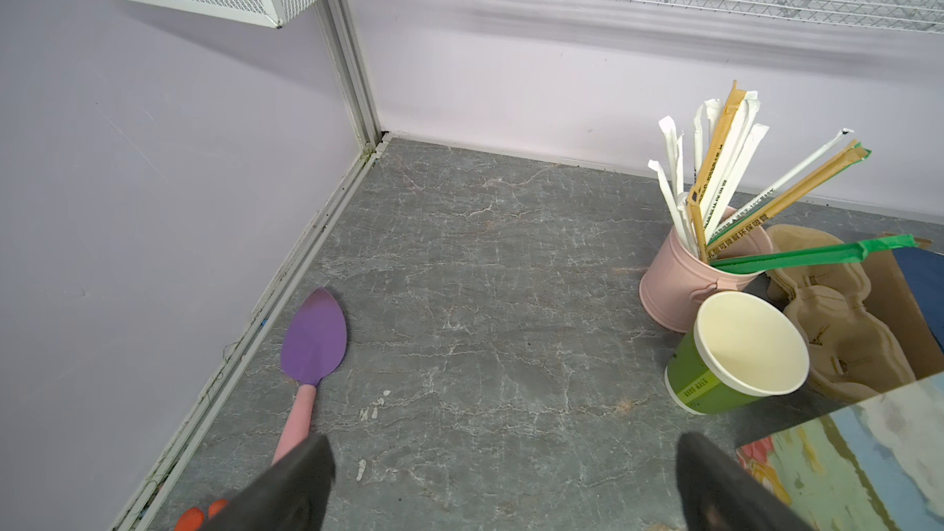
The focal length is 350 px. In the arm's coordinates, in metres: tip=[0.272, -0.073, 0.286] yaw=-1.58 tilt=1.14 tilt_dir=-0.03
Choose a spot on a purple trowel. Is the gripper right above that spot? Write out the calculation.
Purple trowel: pixel (314, 340)
Spot straight below the gripper: (482, 529)
Offset right in the picture ≈ -0.198 m
Offset up in the picture ≈ 0.167 m
Picture right, in the arm's axes = (cos(yaw), sin(yaw)) = (cos(-1.58), sin(-1.58)) = (-0.009, -1.000)
Picture up, in the arm's axes = (-sin(yaw), cos(yaw)) = (1.000, -0.009)
Move = offset right × picture right + offset up × picture up = -0.198 × (-0.009, -1.000) + 0.167 × (1.000, -0.009) = (0.169, 0.196) m
New position = tip + move = (0.272, -0.073) + (0.169, 0.196) = (0.441, 0.123) m
Distance to move = √(0.169² + 0.196²) = 0.259 m
Lined up (within 0.02 m)? 0.259 ≥ 0.02, so no
